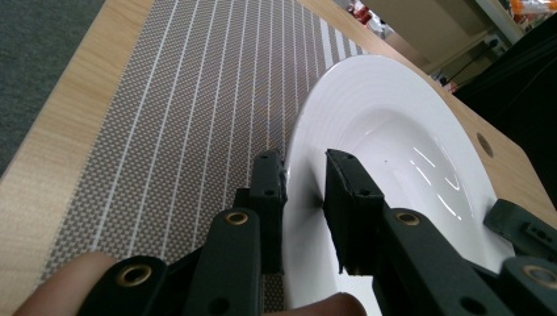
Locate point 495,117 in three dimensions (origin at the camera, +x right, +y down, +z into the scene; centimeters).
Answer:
(104.2, -19.4, 135.6)

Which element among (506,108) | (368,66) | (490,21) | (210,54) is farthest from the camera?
(490,21)

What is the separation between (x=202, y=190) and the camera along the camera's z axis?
0.143m

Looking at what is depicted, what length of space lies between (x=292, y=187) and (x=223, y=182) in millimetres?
70

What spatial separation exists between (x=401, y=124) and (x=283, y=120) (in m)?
0.079

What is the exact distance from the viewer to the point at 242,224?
0.221 feet

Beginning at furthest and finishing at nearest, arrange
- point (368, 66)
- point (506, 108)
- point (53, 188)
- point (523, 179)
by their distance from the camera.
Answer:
point (506, 108) > point (523, 179) > point (368, 66) > point (53, 188)

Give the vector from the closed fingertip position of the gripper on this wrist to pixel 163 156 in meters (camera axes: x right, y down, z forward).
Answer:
(-0.066, -0.009, 0.025)

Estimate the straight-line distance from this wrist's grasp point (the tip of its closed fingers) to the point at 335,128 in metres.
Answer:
0.033

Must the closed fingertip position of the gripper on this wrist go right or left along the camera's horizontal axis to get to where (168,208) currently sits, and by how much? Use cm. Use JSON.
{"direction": "left", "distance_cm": 6.0}

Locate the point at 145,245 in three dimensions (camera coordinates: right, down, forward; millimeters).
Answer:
(-55, 36, 117)

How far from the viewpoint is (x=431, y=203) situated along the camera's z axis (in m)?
0.205

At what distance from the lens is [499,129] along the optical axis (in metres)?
1.342

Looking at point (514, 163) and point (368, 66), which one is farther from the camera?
point (514, 163)

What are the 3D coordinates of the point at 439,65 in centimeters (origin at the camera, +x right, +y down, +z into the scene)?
(101.8, -58.9, 179.4)

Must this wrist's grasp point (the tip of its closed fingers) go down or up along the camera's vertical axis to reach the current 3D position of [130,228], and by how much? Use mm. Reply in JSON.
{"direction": "down", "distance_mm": 21}

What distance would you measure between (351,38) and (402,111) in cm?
19.1

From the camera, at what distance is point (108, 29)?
0.499ft

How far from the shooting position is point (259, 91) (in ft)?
0.657

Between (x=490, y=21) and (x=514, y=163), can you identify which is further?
(x=490, y=21)

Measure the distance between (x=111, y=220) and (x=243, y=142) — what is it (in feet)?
0.269

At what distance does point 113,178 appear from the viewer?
12.1cm

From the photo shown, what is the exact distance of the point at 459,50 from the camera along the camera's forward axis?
66.64 inches

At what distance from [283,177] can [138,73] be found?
0.110 m

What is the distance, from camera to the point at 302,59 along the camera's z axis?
25.3cm

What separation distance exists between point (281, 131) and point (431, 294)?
0.515 feet

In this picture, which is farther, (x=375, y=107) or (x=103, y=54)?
(x=375, y=107)
